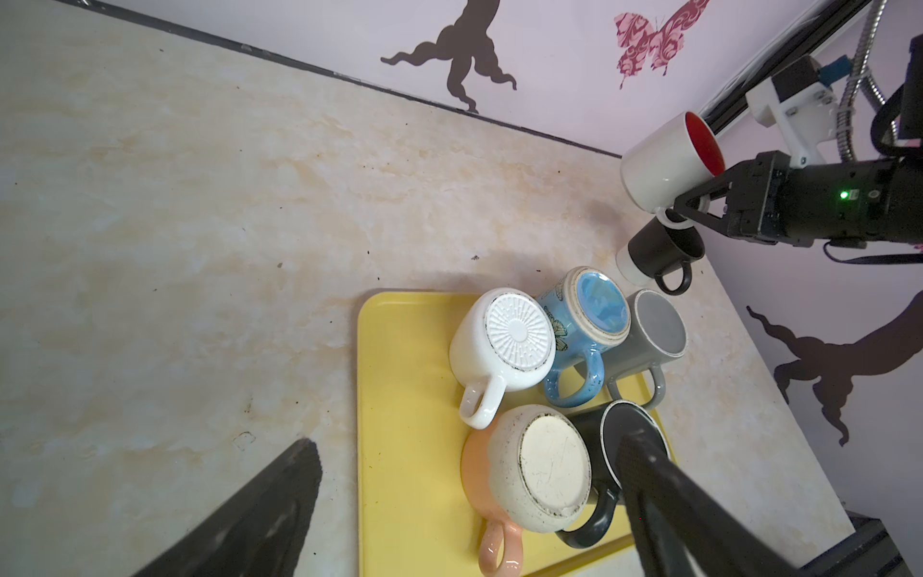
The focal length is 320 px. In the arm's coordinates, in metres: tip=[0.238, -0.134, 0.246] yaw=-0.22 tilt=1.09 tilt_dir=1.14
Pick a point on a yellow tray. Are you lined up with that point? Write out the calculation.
Yellow tray: pixel (399, 399)
Spot straight below the gripper: (365, 489)
Gap right in the picture ≈ 0.022 m
Gap up in the picture ≈ 0.071 m
Picture right, in the arm's axes = (cos(yaw), sin(yaw)) = (cos(-0.22), sin(-0.22)) = (0.976, -0.218)
Picture up, in the arm's axes = (-sin(yaw), cos(yaw)) = (0.218, 0.976)
Move = gap right * picture right + gap up * picture up = 0.022 * (0.976, -0.218) + 0.071 * (0.218, 0.976) = (0.037, 0.065) m
New position = tip + move = (0.238, -0.134) + (0.037, 0.065) = (0.275, -0.069) m
Length of the move = sqrt(0.037^2 + 0.065^2) = 0.075 m
Lined up (within 0.02 m)? 0.075 >= 0.02, so no
